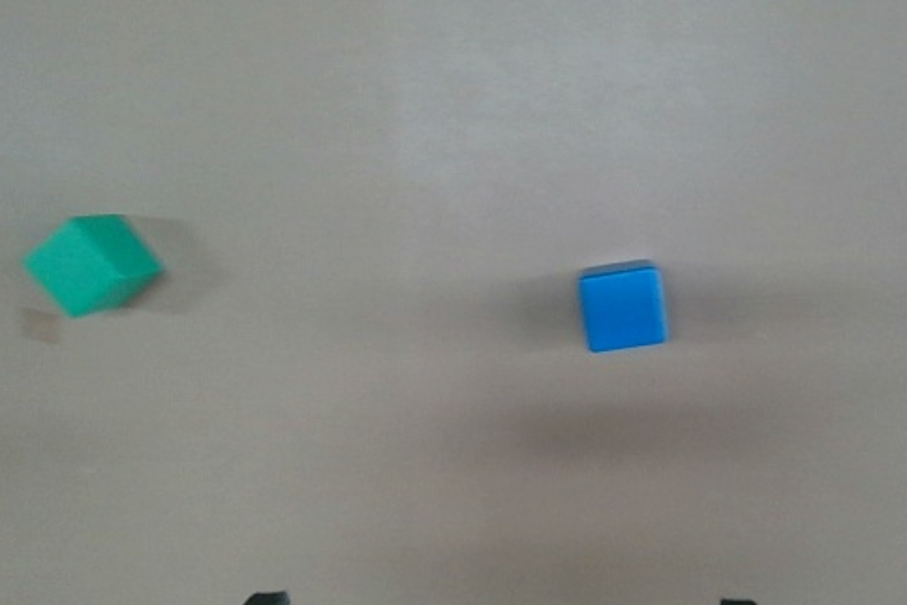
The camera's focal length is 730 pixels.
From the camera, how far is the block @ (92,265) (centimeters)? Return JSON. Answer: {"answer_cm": 47.4}
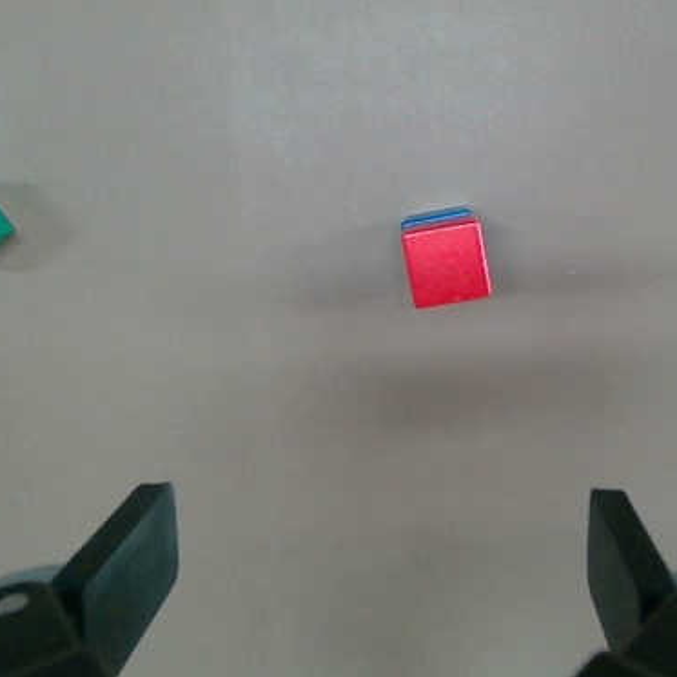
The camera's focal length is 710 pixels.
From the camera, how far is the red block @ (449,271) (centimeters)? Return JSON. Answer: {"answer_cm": 44.5}
